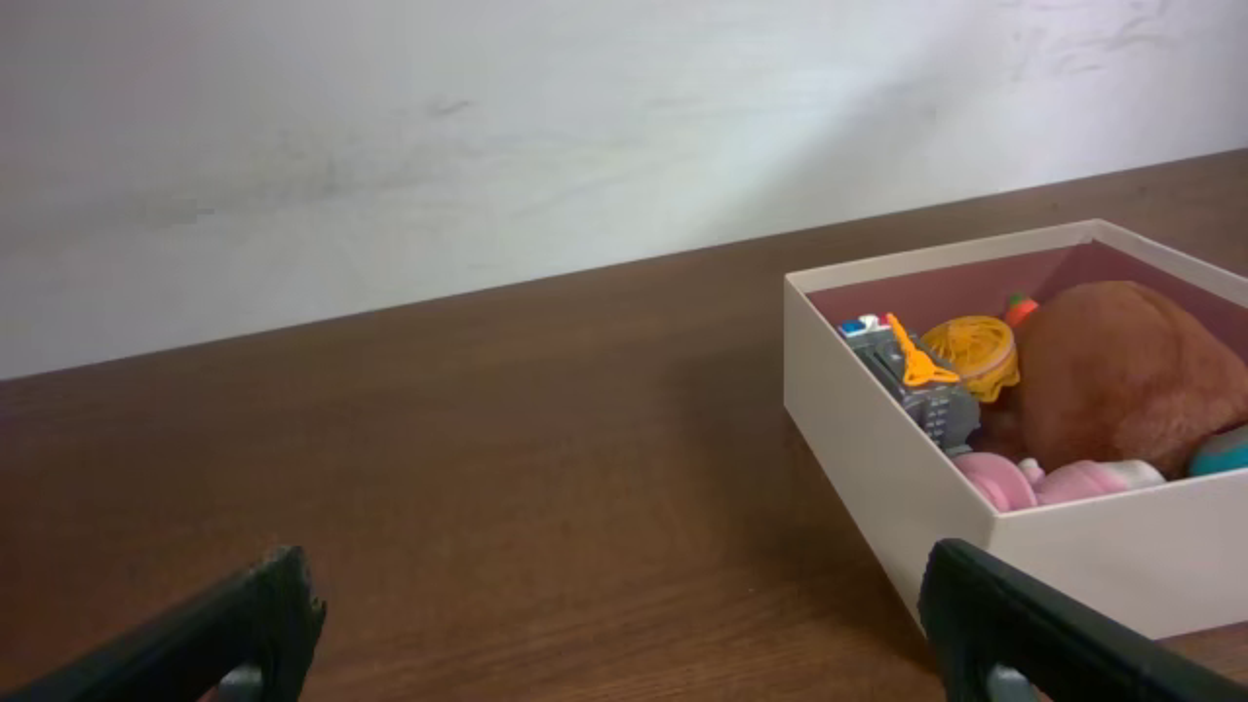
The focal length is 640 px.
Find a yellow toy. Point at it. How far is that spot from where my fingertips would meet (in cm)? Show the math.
Where the fingertips would meet: at (619, 576), depth ≈ 9.5 cm
Yellow toy: at (972, 340), depth ≈ 33.2 cm
Forward = object depth - fingertip depth = 33.2 - 9.5 = 23.7 cm
Right of the fingertips ≈ 18.3 cm
Down from the fingertips ≈ -4.0 cm
Total distance = √(forward² + right² + down²) = √(23.7² + 18.3² + (-4.0)²) = 30.2 cm
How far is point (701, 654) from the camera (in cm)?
26.7
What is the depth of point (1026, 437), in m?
0.318
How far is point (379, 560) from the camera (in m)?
0.337
